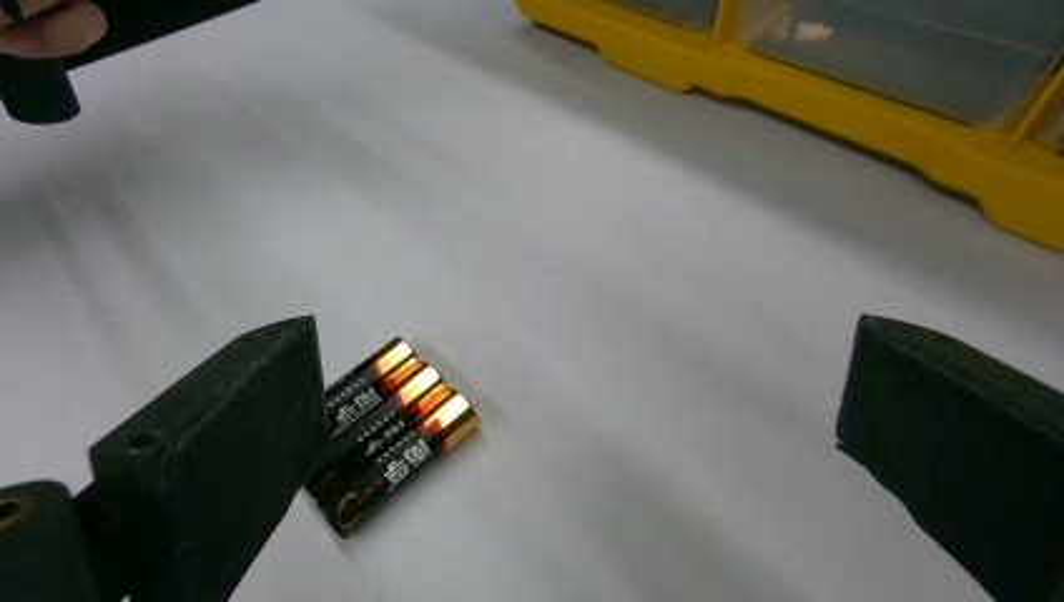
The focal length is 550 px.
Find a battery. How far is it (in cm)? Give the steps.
Location: (447, 422)
Opposite edges: (329, 522), (470, 406)
Size in the image = √((470 - 329)² + (522 - 406)²) = 183 px
Physical size ≈ 5.0 cm
Distance = focal length × physical size / size in the image = 550 × 5.0 / 183 = 15.0 cm
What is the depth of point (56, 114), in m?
0.227
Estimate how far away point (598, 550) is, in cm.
14.3
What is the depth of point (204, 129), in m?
0.296
